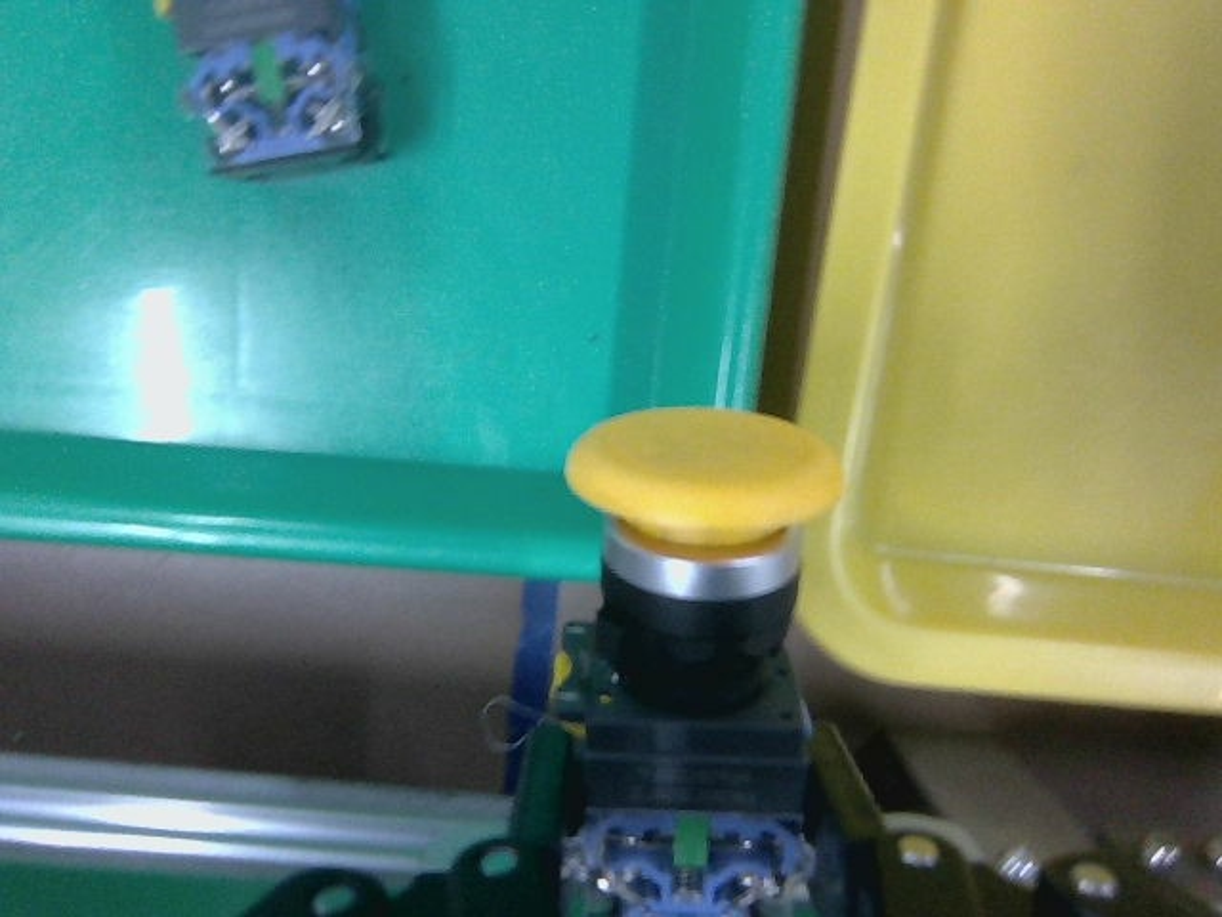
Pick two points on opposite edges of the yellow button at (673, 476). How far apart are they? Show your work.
Physical span ≈ 4.0 cm
Endpoints: (566, 476), (841, 476)
Span in the image = 841 - 566 = 275 px
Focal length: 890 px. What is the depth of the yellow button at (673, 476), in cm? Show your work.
Distance = focal length × physical span / span in the image = 890 × 4.0 / 275 = 12.9 cm
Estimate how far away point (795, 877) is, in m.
0.107
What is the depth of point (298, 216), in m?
0.217
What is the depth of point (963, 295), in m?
0.221
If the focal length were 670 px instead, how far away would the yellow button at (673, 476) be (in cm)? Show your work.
Distance = focal length × physical span / span in the image = 670 × 4.0 / 275 = 9.7 cm
